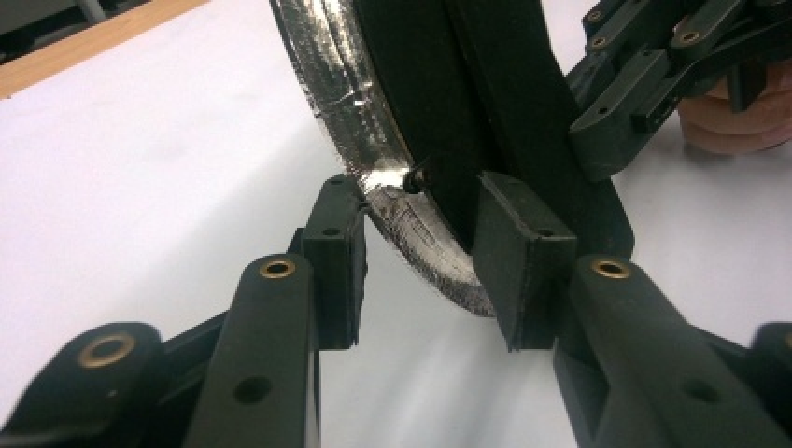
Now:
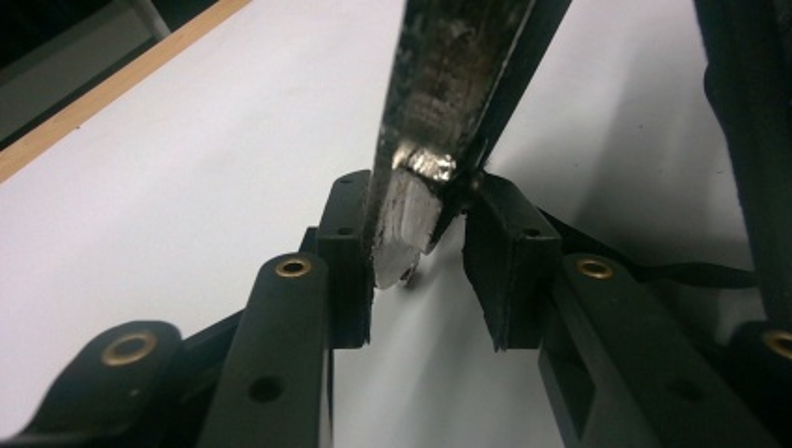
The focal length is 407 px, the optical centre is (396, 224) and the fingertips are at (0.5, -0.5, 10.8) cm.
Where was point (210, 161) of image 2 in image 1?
[163, 148]
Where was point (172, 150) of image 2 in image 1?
[122, 133]
